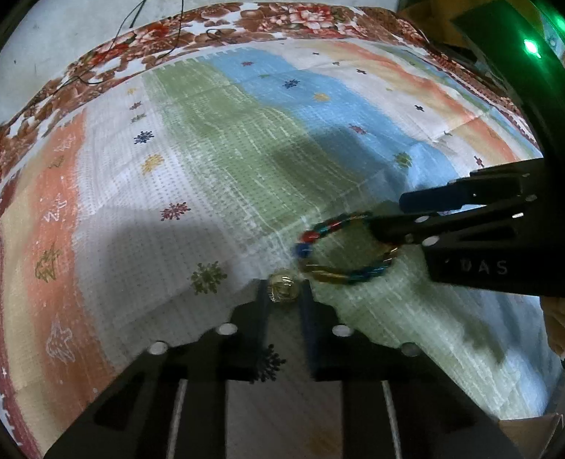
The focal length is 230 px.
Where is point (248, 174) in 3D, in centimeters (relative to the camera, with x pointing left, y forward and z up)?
(2.5, 16.4, 4.1)

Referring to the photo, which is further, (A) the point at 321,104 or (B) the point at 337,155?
(A) the point at 321,104

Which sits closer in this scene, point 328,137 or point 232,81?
point 328,137

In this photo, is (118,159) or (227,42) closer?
(118,159)

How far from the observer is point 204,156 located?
173mm

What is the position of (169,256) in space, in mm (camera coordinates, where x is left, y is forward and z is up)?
(70, 127, -17)

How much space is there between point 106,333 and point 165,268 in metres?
0.061

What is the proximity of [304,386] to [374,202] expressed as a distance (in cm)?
13.0

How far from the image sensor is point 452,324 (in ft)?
0.360

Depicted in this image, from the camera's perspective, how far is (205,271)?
124mm

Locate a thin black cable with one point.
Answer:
(163, 55)

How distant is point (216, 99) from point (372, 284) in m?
0.248

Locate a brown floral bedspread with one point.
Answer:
[280,16]

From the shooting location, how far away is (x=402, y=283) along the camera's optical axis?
125 millimetres

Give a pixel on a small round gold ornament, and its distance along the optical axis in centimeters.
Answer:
[282, 289], 12.1 centimeters

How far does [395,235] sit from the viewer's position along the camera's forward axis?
123 millimetres

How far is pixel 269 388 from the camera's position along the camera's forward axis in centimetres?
9.4

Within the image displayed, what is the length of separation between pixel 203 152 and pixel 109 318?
0.481 feet

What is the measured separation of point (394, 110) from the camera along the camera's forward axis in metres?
0.236

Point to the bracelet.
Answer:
(339,247)

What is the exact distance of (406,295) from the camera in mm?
122
